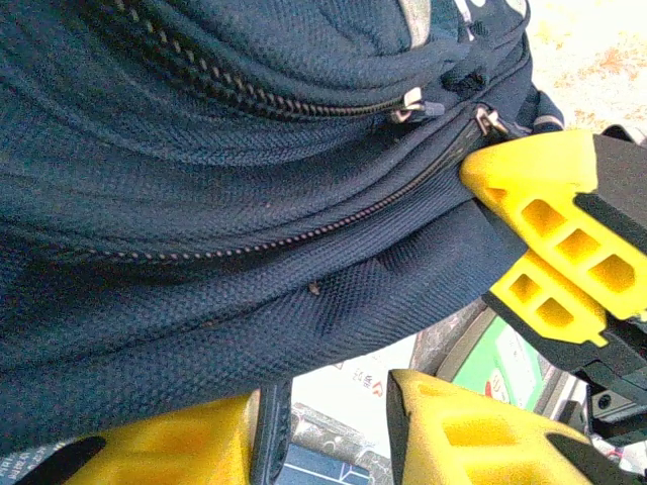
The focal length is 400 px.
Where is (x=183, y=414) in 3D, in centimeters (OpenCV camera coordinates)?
(-2.5, 3.1, 7.2)

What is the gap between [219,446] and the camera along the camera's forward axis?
0.211ft

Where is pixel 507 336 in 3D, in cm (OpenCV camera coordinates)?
(15.2, 7.5, 31.6)

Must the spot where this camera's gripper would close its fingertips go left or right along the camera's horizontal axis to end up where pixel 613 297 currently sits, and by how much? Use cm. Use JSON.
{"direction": "right", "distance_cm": 7.9}

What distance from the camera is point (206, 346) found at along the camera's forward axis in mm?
68

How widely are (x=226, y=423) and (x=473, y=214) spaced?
0.086m

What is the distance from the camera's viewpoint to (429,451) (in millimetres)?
64

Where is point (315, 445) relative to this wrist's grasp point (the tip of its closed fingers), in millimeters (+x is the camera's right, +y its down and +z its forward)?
(-2, 62, 96)

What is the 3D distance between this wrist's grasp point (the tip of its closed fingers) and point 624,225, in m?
0.086

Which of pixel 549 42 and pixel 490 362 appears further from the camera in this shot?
pixel 549 42

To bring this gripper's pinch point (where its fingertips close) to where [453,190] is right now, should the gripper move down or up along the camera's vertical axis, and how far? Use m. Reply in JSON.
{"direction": "up", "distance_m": 0.050}

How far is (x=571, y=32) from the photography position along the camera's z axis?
496 millimetres

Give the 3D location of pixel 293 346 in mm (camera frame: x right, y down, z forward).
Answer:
(-4, 18, 71)

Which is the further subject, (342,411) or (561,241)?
(342,411)

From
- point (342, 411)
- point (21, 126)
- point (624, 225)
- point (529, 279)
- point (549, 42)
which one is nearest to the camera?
point (21, 126)

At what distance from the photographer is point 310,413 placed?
191 mm

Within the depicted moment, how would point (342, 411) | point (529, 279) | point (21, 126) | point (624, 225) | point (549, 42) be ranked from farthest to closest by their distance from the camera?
1. point (549, 42)
2. point (342, 411)
3. point (529, 279)
4. point (624, 225)
5. point (21, 126)

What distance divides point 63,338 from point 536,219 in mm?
120

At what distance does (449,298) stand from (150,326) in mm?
64

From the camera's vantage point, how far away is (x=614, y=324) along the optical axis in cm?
11.9

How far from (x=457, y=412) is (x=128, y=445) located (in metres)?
0.056

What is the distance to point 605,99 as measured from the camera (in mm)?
494

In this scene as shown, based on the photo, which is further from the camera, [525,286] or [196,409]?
[525,286]

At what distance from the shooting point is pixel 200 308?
6.9 cm

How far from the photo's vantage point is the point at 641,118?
0.475m
